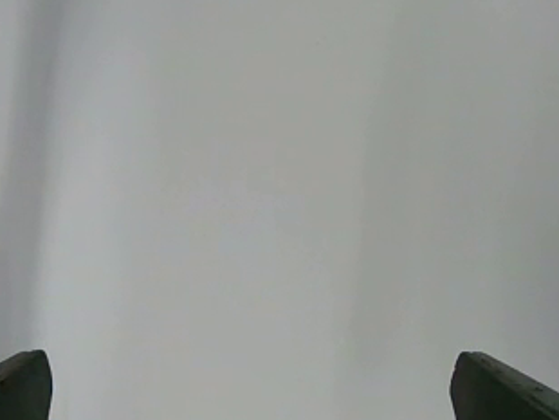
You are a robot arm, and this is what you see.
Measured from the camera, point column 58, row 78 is 62 centimetres away.
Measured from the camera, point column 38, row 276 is 60 centimetres away.
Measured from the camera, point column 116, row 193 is 55 centimetres away.
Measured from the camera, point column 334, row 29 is 46 centimetres away.
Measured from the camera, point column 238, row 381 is 46 centimetres away.
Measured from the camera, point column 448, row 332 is 38 centimetres away.
